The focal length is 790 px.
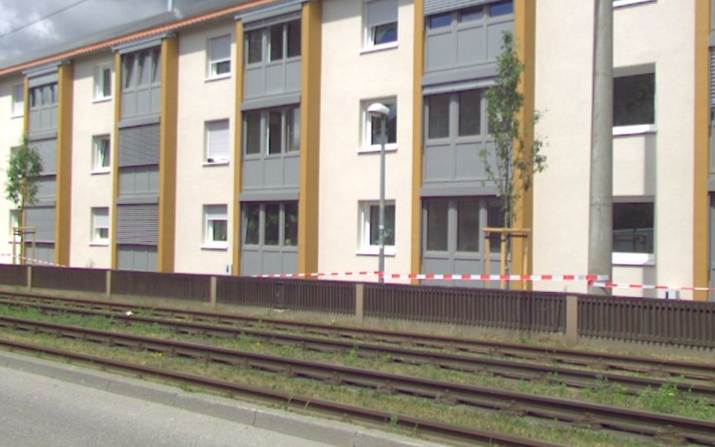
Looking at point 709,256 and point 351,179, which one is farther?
point 351,179

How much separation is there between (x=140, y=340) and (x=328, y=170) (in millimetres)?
10902

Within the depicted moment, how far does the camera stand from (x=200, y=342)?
12.4 metres

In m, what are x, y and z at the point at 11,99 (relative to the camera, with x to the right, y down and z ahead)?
(-15.22, -5.29, 34.72)

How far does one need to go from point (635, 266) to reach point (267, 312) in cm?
751

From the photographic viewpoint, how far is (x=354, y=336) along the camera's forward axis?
12683mm

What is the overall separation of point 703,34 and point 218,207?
15287 mm

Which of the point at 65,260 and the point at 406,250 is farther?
the point at 65,260

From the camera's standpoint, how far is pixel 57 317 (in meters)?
15.2

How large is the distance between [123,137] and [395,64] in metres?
12.0

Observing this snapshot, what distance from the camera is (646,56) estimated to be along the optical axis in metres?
16.2

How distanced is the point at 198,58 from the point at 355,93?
23.4 feet

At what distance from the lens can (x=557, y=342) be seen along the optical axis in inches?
448

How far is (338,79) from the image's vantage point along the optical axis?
858 inches

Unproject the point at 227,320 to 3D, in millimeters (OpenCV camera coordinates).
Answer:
(-2414, 1754, 14699)

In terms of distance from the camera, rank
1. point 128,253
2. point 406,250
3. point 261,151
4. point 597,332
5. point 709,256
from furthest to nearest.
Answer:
point 128,253 > point 261,151 > point 406,250 > point 709,256 > point 597,332

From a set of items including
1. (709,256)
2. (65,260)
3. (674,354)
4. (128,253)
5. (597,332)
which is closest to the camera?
(674,354)

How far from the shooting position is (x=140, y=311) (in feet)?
54.5

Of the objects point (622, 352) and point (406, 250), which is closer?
point (622, 352)

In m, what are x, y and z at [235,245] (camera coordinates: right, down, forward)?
(-3.68, 0.64, 23.70)

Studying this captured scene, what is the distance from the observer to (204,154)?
2571 centimetres

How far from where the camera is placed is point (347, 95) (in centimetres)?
2156

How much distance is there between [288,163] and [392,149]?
3.29 m
